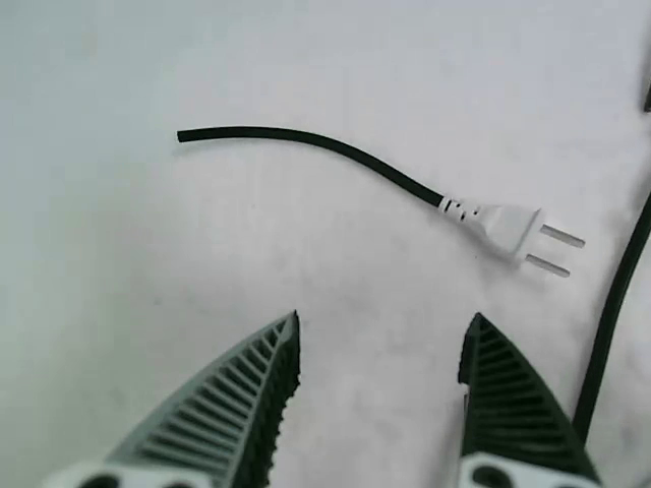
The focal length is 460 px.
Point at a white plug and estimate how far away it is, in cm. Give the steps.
Position in the image: (510, 228)
Edges: (502, 256), (517, 206)
Span in the image = √((517 − 502)² + (256 − 206)²) = 52 px
Actual span ≈ 2.0 cm
Depth = focal length × actual span / span in the image = 460 × 2.0 / 52 = 17.7 cm
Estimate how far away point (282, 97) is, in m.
0.23
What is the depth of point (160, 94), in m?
0.24
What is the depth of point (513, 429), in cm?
9.1
